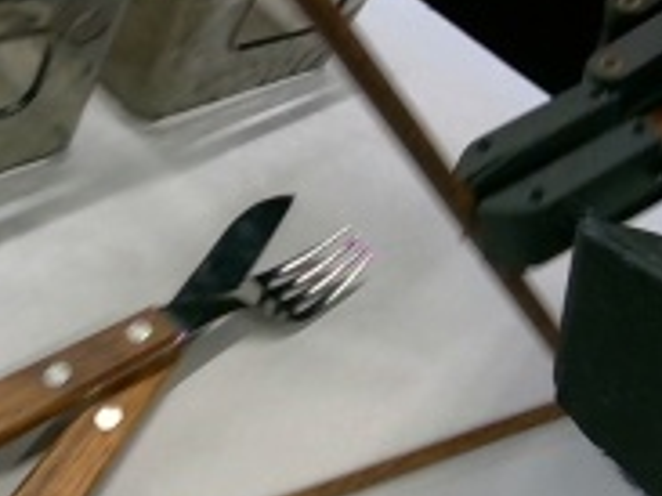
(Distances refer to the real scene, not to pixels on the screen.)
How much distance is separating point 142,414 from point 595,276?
145 mm

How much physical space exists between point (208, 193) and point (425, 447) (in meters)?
0.118

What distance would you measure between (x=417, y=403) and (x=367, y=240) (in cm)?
7.6

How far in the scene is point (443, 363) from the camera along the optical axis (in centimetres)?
30.2

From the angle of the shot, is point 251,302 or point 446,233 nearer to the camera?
point 251,302

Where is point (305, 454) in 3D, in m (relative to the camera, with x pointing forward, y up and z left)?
(0.241, -0.061, 0.009)

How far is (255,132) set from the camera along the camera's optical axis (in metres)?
0.343

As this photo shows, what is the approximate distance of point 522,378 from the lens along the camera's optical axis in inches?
12.57

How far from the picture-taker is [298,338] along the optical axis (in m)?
0.272

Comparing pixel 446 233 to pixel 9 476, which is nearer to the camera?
pixel 9 476

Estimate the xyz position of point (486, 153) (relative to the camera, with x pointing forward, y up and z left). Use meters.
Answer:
(0.186, 0.022, -0.034)

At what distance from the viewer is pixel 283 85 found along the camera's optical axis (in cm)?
38.3

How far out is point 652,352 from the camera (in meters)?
0.088

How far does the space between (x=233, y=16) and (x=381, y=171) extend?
11.2 cm

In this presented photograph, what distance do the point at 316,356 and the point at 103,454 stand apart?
3.70 inches

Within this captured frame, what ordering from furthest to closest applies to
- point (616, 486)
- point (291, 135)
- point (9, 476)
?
point (291, 135) > point (616, 486) > point (9, 476)

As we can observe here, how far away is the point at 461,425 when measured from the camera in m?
0.284

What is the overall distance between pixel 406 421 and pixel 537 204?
4.66 inches

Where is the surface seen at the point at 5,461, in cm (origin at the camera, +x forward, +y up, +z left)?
(18.8, -5.4, 8.1)

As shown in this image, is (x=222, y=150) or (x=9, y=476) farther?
(x=222, y=150)

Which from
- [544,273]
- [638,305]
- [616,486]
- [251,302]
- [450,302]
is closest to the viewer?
[638,305]

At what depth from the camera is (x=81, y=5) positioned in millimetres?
212

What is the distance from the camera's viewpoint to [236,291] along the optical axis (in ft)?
0.878
